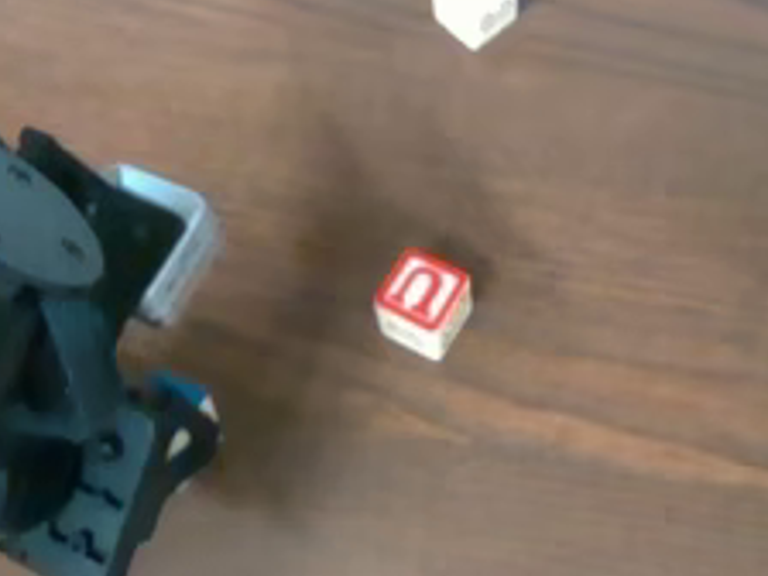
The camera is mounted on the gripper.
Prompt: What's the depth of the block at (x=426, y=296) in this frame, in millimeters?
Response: I'd say 457 millimeters.

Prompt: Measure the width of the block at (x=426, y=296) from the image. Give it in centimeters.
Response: Best guess: 3.7 centimeters.

